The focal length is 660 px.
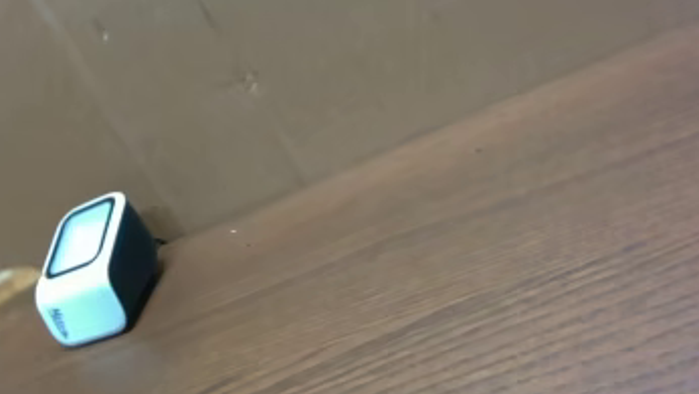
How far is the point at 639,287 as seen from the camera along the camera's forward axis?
36.0 centimetres

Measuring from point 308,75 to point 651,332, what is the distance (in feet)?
1.23

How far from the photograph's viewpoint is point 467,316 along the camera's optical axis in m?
0.40

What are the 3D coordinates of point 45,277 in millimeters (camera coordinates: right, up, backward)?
(-283, -75, -577)

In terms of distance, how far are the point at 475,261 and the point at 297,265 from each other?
0.16m

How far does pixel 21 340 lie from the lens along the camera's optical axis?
25.93 inches

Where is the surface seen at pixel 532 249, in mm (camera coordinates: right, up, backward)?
(110, -32, -422)

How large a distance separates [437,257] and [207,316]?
197 mm

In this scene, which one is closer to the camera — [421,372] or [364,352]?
[421,372]

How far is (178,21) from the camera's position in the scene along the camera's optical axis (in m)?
0.58

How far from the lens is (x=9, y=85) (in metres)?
0.62

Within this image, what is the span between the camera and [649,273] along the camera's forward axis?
0.37 m

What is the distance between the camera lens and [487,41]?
1.942 feet

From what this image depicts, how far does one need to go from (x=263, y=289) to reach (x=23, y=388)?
0.835ft

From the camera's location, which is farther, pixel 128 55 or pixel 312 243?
pixel 128 55

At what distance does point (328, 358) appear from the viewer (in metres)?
0.42

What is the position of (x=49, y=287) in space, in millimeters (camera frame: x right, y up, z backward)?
(-273, -83, -564)

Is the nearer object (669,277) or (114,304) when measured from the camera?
(669,277)

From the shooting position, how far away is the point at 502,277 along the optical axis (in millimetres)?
412

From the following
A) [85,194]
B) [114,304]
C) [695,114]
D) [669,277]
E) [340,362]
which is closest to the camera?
[669,277]

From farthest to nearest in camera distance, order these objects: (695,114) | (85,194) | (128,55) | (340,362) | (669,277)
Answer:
1. (85,194)
2. (128,55)
3. (695,114)
4. (340,362)
5. (669,277)

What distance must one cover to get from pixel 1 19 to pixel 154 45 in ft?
0.50

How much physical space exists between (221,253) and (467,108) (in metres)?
0.27
